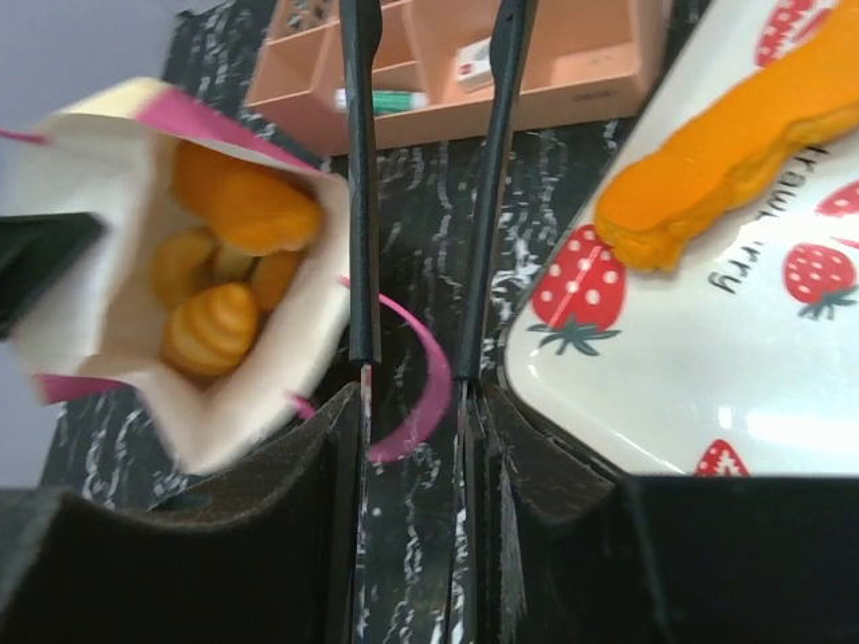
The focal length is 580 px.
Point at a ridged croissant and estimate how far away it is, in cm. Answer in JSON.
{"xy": [211, 325], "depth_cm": 38.4}
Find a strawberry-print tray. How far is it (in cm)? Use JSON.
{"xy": [812, 356], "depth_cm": 29.7}
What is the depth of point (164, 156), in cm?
34.3
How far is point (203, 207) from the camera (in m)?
0.373
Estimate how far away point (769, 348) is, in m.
0.309
